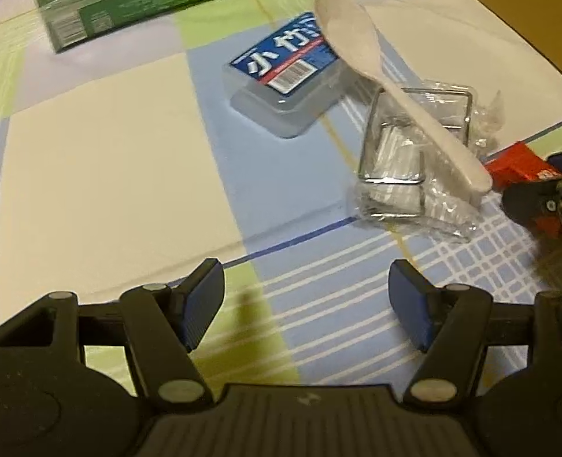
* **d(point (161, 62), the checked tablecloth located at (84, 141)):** 3.3 inches
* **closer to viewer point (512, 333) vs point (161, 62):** Point (512, 333)
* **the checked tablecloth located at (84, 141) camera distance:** 10.1 inches
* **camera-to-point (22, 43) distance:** 12.8 inches
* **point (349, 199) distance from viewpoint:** 8.8 inches
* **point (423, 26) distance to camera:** 11.7 inches
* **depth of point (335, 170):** 9.2 inches
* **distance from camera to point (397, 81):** 10.5 inches
